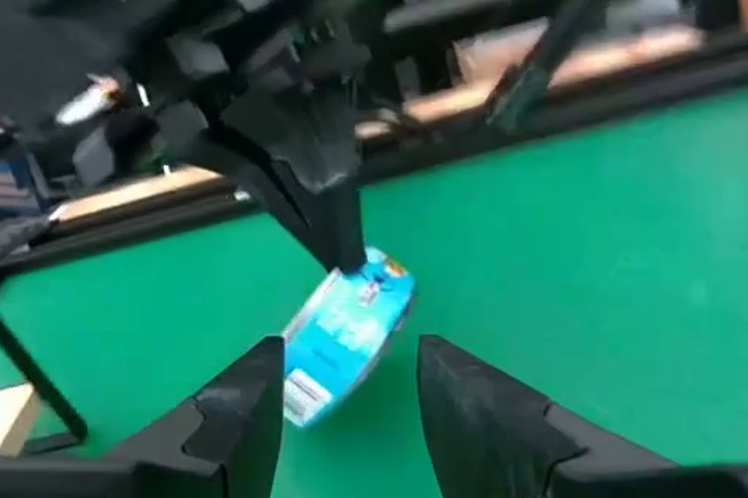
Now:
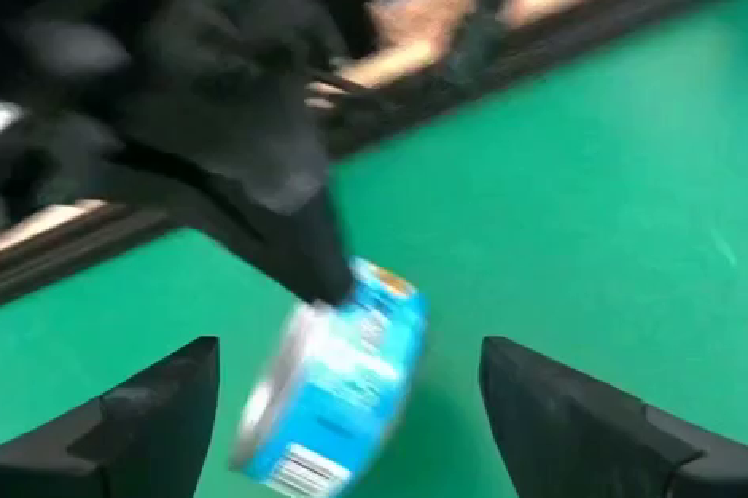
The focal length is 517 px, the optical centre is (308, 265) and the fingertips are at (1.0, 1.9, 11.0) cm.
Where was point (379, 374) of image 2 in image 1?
[366, 327]
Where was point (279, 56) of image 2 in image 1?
[333, 77]
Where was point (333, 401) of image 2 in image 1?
[329, 340]
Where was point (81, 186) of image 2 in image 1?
[176, 152]
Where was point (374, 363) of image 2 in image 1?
[364, 318]
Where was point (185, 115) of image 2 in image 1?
[261, 108]
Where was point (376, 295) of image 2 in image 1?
[377, 271]
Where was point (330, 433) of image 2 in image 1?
[323, 363]
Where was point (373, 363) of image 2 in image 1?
[363, 318]
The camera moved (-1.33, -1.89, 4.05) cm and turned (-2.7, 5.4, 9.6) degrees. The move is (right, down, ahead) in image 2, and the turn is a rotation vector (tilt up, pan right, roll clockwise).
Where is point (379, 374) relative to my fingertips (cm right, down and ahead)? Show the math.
In image 1: (366, 327)
Lens distortion: small
With the camera's turn undone = (366, 327) rotated by (2.7, -5.4, -9.6) degrees = (324, 296)
Shift in y = 296 - 374 = -78 px
Pixels from centre = 296 - 265 = 31 px
Depth = (focal length * move down - pixels from centre * move ahead) / shift = (517 * (-1.89) - 31 * 4.05) / (-78) = (-977.13 - 125.55) / (-78) = -1102.68 / (-78) = 14.1 cm
Right of the camera = (x - centre x) * depth / focal length = (379 - 308) * 14.1 / 517 = 1.9 cm
Down from the camera = (y - centre y) * depth / focal length = (374 - 265) * 14.1 / 517 = 3.0 cm
Offset = (right, down, depth) - fingertips = (1.9, 3.0, 14.1) - (1.0, 1.9, 11.0) = (0.9, 1.1, 3.1) cm
Between the fingers? no
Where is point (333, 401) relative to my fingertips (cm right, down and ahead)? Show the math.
In image 1: (329, 340)
Lens distortion: small
With the camera's turn undone = (329, 340) rotated by (2.7, -5.4, -9.6) degrees = (291, 315)
Shift in y = 315 - 401 = -86 px
Pixels from centre = 315 - 265 = 50 px
Depth = (focal length * move down - pixels from centre * move ahead) / shift = (517 * (-1.89) - 50 * 4.05) / (-86) = (-977.13 - 202.5) / (-86) = -1179.63 / (-86) = 13.7 cm
Right of the camera = (x - centre x) * depth / focal length = (333 - 308) * 13.7 / 517 = 0.7 cm
Down from the camera = (y - centre y) * depth / focal length = (401 - 265) * 13.7 / 517 = 3.6 cm
Offset = (right, down, depth) - fingertips = (0.7, 3.6, 13.7) - (1.0, 1.9, 11.0) = (-0.3, 1.7, 2.7) cm
Between the fingers? no
